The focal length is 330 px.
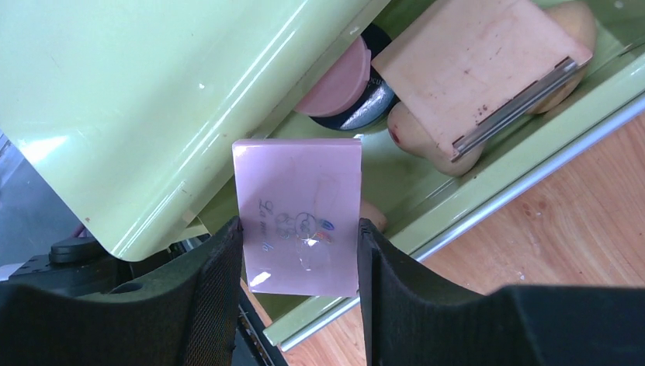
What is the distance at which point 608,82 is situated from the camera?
12.5cm

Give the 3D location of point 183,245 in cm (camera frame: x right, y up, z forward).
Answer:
(-15.5, -7.0, 37.0)

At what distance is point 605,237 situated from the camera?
23.9 centimetres

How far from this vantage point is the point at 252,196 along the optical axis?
138mm

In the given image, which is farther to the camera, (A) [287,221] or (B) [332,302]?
(B) [332,302]

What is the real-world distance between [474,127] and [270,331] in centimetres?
14.9

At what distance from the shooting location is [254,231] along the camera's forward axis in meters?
0.14

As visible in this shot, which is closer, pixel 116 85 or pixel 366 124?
pixel 116 85

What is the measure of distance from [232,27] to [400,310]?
0.11 metres

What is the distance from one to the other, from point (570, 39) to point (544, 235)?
168mm

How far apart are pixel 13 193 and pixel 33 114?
0.47m

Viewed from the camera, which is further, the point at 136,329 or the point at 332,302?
the point at 332,302

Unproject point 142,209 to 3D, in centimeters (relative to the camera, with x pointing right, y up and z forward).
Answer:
(-8.6, -1.3, 15.6)

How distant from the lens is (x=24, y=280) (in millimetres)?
246

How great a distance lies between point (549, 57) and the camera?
137 mm

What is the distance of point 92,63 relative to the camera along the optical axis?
5.74 inches

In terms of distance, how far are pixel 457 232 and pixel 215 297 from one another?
0.11 meters

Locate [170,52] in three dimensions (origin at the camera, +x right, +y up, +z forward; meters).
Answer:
(-0.062, 0.053, 0.134)

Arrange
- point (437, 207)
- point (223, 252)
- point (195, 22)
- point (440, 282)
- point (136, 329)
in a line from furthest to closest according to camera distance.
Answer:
point (437, 207)
point (195, 22)
point (223, 252)
point (440, 282)
point (136, 329)

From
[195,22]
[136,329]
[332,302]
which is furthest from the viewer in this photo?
[332,302]

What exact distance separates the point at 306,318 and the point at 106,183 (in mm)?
122

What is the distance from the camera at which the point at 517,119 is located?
155 millimetres

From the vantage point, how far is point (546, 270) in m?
0.25
